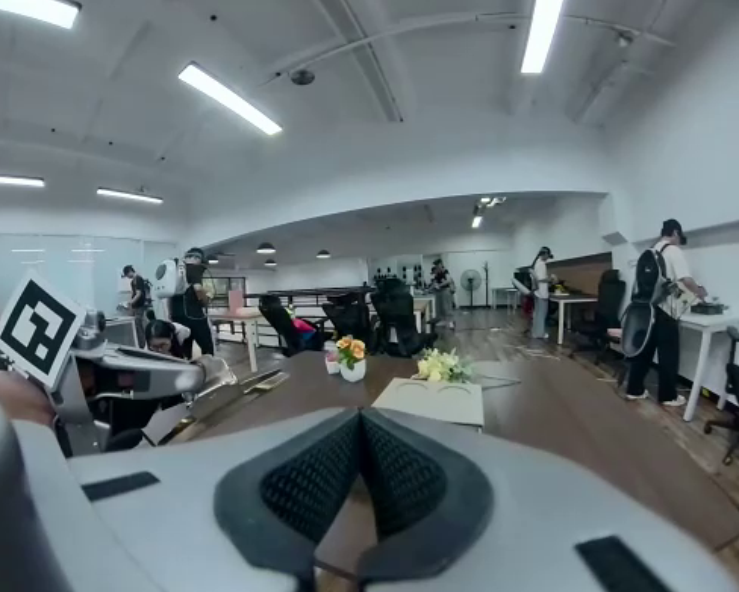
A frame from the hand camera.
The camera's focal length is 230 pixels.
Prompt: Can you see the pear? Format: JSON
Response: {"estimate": false}

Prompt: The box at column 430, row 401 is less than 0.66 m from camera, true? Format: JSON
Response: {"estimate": true}

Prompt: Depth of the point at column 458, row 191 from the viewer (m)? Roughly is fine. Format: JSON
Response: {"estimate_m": 2.6}

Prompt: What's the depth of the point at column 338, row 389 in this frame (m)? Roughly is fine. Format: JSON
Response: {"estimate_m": 0.7}

